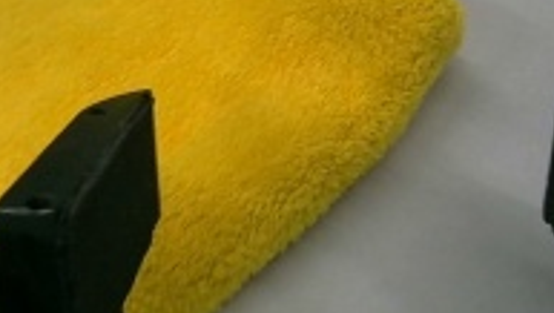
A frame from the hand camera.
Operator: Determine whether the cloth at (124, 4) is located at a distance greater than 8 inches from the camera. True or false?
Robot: False.
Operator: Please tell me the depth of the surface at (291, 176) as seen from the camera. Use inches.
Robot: Approx. 5.0 inches.
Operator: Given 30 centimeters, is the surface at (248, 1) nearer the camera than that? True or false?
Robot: True.
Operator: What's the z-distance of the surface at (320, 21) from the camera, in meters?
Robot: Approx. 0.138 meters.
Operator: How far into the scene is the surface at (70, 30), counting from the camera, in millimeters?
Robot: Approx. 158 millimeters.
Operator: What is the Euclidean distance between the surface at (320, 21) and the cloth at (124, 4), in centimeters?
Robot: Approx. 5.2 centimeters.
